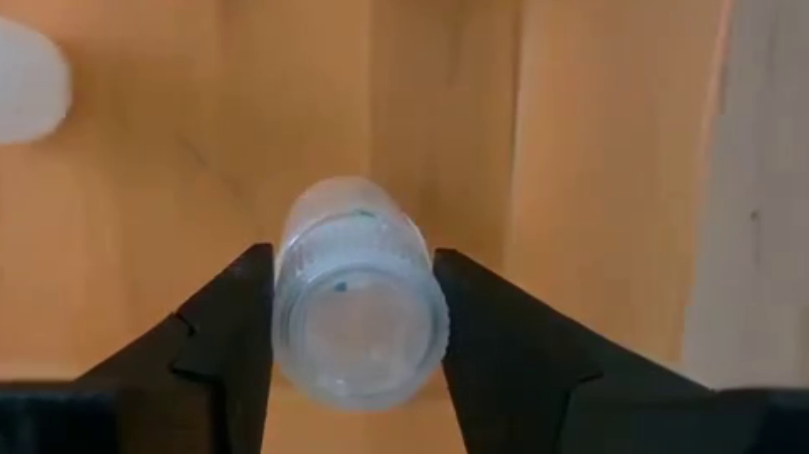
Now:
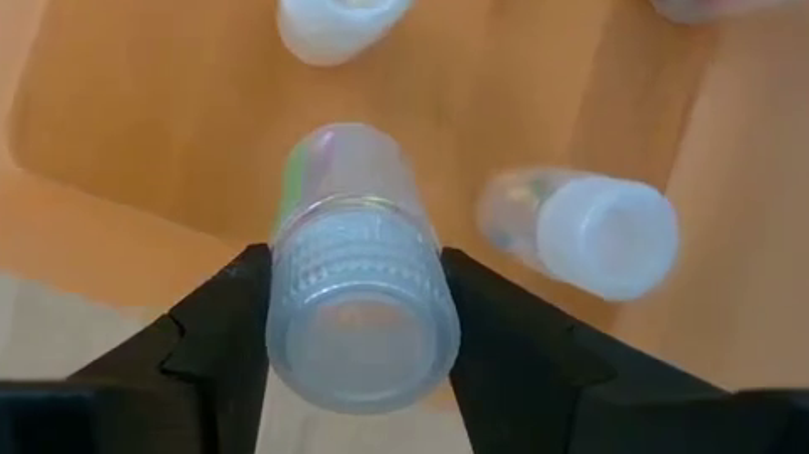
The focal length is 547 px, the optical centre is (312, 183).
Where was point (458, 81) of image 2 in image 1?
[204, 111]
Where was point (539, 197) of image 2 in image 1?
hidden
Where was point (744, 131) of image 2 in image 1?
[600, 68]
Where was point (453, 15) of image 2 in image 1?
[175, 35]
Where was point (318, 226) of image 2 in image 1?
moved
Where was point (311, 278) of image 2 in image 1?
moved
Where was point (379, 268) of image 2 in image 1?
moved
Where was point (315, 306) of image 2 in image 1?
moved
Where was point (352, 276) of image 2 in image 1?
moved
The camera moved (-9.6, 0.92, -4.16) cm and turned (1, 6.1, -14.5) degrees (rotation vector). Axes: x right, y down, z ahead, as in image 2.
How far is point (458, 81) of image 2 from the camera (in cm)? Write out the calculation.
In image 1: (204, 111)
Lens distortion: small
With the camera's turn undone = (204, 111) rotated by (-1, -6.1, 14.5) degrees = (164, 86)
Disparity in x = 164 - 458 = -294 px
Pixels from centre = 164 - 312 = -148 px
Depth = (focal length × move right - pixels from centre × move ahead) / disparity = (547 × (-9.6) - (-148) × (-4.16)) / (-294) = (-5251.2 - 615.68) / (-294) = -5866.88 / (-294) = 20.0 cm
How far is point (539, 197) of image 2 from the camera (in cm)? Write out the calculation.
In image 1: hidden, so can't triangulate
Depth ≈ 16.0 cm
